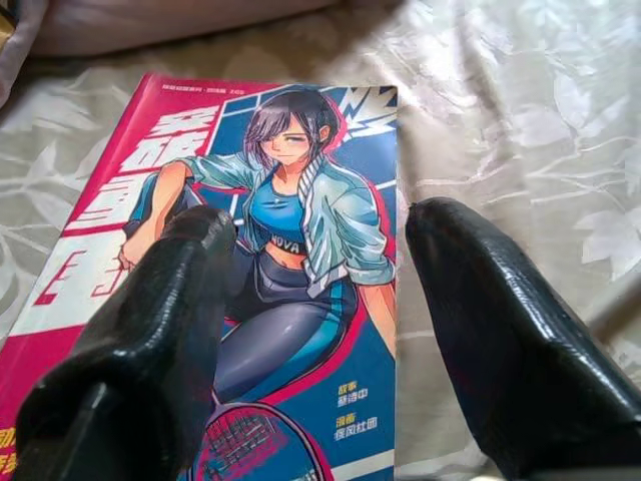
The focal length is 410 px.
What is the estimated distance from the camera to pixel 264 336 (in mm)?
151

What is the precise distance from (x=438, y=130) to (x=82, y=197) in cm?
18.6

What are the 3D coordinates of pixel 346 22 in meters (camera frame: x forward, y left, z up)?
(0.282, -0.021, 0.150)

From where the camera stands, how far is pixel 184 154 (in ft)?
0.663

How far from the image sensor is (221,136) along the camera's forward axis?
208 mm

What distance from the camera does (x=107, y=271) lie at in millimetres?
166

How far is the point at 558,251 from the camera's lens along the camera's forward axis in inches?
7.33

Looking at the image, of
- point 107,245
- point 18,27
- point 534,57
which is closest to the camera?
point 107,245

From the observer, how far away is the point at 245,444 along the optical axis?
13.3 cm

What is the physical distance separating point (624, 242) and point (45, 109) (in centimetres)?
30.7

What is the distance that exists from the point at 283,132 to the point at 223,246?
131 mm

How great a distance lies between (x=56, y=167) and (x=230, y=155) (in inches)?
3.37

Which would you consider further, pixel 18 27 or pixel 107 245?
pixel 18 27

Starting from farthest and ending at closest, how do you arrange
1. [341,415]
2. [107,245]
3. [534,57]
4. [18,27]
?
[534,57], [18,27], [107,245], [341,415]

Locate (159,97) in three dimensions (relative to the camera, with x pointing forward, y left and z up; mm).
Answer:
(225, 87, 76)

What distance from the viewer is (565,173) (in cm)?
21.4

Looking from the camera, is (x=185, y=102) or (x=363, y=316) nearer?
(x=363, y=316)

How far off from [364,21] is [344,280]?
0.209m

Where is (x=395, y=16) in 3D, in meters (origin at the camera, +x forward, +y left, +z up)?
(0.289, -0.057, 0.157)

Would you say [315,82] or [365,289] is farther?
[315,82]

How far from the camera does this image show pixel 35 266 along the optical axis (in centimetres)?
16.8

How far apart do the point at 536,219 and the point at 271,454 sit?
16.0 cm

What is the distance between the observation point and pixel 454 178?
20.5 centimetres
